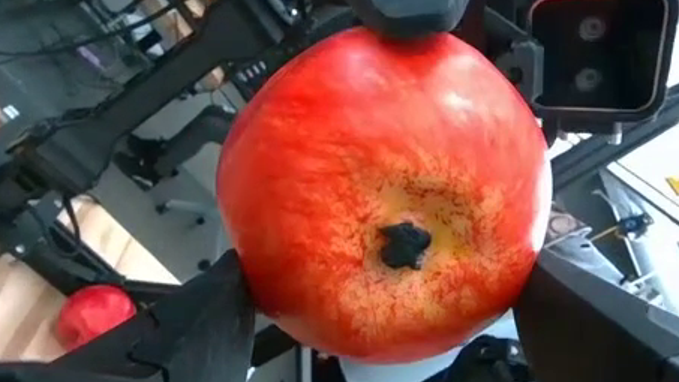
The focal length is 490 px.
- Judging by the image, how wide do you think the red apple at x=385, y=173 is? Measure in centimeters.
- 6.2 centimetres
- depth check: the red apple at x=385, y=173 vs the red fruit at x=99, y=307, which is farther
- the red fruit
